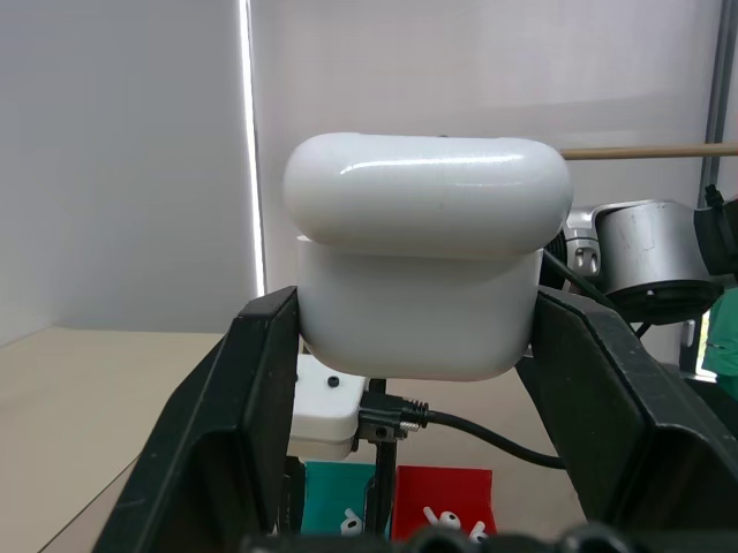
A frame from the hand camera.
Of pixel (445, 312) and pixel (720, 134), the more distant from the viewpoint is pixel (720, 134).
From the camera's viewpoint, the farther of pixel (332, 264) and pixel (248, 406) is pixel (332, 264).
In this image, the depth of pixel (644, 422) is roughly 5.9 cm.
The z-distance from the camera to pixel (622, 523) is 6.6 cm.
